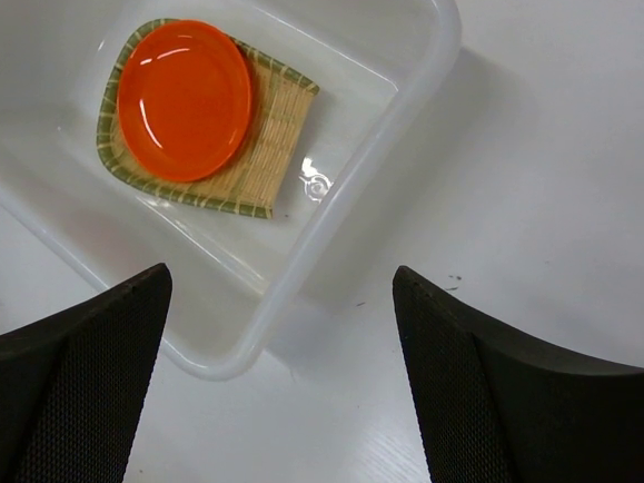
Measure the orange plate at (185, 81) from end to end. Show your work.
Physical span ≈ 14.8 cm
Endpoints: (185, 20), (185, 181)
Span in the image = 181 − 20 = 161 px
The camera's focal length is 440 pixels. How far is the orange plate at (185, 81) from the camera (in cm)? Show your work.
Distance from the camera = focal length × physical span / span in the image = 440 × 14.8 / 161 = 40.4 cm
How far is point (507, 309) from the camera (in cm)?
36.7
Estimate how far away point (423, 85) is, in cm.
26.2
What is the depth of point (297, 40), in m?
0.415
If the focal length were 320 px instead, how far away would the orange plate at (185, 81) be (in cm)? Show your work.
Distance from the camera = focal length × physical span / span in the image = 320 × 14.8 / 161 = 29.4 cm
